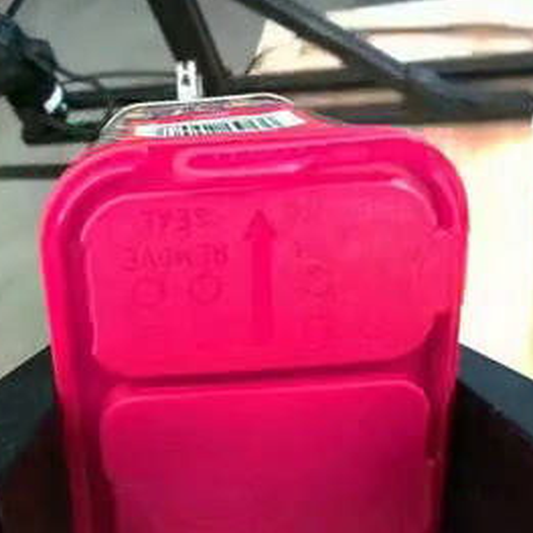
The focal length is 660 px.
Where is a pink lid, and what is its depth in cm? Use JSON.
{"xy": [256, 250], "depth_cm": 6.5}
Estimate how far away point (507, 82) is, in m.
0.618
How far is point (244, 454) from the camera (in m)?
0.071
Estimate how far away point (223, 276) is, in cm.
6.5
